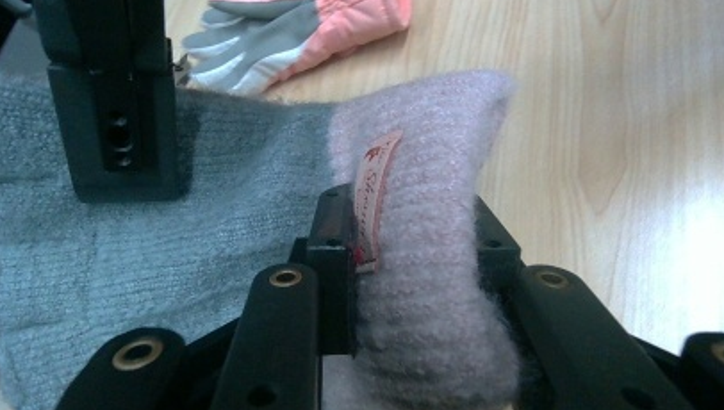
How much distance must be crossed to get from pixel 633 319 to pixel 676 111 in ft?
0.38

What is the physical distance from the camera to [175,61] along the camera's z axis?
42.4cm

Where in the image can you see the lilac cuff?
(428, 239)

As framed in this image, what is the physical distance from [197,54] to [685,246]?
391 mm

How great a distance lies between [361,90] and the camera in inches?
11.88

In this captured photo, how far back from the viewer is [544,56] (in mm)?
250

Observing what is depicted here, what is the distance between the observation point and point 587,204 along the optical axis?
0.687ft

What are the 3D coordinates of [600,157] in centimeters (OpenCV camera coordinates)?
(13.3, -2.6, 21.5)

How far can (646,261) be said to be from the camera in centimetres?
19.0

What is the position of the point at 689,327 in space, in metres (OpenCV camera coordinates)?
(0.148, 0.055, 0.175)

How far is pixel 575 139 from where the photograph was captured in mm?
224

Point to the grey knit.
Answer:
(239, 196)

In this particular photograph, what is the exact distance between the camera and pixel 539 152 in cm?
23.0

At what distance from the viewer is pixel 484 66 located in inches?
10.43

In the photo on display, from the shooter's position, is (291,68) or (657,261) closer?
(657,261)

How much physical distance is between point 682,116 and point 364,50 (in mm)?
216

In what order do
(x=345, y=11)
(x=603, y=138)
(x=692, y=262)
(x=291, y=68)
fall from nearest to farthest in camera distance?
(x=692, y=262) < (x=603, y=138) < (x=345, y=11) < (x=291, y=68)

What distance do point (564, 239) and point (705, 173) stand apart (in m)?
0.07

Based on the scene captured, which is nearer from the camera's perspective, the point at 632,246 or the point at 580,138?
the point at 632,246
